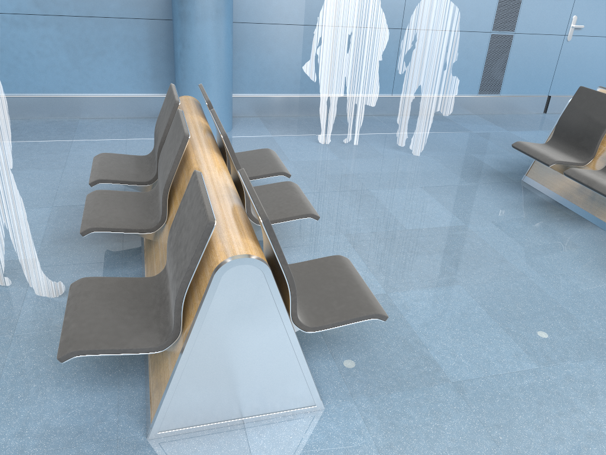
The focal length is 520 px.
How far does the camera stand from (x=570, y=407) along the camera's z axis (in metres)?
2.36

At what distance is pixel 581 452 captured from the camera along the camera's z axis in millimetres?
2138

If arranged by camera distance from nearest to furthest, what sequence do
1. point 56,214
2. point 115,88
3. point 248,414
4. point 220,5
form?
point 248,414, point 56,214, point 220,5, point 115,88

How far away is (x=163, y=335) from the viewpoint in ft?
6.58

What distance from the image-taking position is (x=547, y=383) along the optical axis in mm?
2485

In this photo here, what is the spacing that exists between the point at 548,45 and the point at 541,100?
72 cm

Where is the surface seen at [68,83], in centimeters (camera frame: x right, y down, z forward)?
(-246, -152, 552)

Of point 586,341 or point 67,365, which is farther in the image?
point 586,341

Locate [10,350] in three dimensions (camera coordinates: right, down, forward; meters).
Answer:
(-1.36, 0.57, 2.44)

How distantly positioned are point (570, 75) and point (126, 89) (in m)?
5.82

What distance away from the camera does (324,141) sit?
547cm

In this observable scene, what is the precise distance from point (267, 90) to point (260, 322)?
4634 millimetres

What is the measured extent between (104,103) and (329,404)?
15.1ft

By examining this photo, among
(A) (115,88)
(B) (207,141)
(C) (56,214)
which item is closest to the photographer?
(B) (207,141)

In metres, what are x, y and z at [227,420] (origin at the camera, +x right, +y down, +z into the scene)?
(-0.31, 0.78, 2.12)

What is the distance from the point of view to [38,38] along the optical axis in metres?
5.26

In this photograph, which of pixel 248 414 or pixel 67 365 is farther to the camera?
pixel 67 365

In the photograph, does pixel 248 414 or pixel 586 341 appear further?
pixel 586 341

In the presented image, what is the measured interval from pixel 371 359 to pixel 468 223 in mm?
1849

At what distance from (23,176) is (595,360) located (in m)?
4.17

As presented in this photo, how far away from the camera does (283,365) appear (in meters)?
2.08

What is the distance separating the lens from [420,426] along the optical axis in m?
2.20

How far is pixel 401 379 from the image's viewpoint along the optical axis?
8.02 feet
